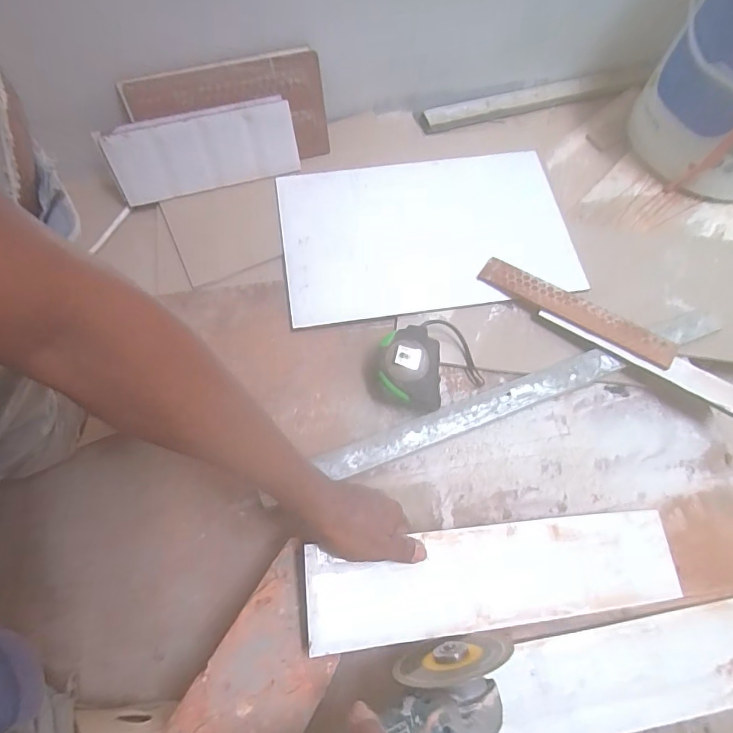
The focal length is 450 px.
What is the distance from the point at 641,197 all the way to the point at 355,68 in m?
0.477

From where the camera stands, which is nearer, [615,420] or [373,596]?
[373,596]

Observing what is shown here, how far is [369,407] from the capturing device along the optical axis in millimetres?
548

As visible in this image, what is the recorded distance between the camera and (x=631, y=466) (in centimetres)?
53.0

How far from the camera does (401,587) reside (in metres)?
0.412

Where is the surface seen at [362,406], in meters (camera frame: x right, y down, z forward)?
(-0.005, 0.049, 0.549)

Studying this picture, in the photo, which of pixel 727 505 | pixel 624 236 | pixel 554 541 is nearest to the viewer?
pixel 554 541

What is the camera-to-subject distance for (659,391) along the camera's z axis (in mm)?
559

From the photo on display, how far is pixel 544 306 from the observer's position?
572 mm

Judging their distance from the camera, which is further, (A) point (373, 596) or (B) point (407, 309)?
(B) point (407, 309)

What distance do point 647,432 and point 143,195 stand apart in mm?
734

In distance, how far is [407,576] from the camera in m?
0.417

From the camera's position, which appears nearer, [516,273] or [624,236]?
[516,273]

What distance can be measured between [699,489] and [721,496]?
2.4cm

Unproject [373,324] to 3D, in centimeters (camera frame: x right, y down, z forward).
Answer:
(0.9, -5.5, 58.6)

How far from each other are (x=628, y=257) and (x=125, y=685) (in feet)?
2.641

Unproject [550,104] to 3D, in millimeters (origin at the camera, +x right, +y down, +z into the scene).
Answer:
(318, -453, 782)

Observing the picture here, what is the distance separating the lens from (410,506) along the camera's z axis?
509 mm

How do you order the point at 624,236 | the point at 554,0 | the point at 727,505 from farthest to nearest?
the point at 624,236 > the point at 554,0 > the point at 727,505

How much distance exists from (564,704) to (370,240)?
1.857 ft

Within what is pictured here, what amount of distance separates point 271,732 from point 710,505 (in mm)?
514

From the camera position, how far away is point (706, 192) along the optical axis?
2.281ft

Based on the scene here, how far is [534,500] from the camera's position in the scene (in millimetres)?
512
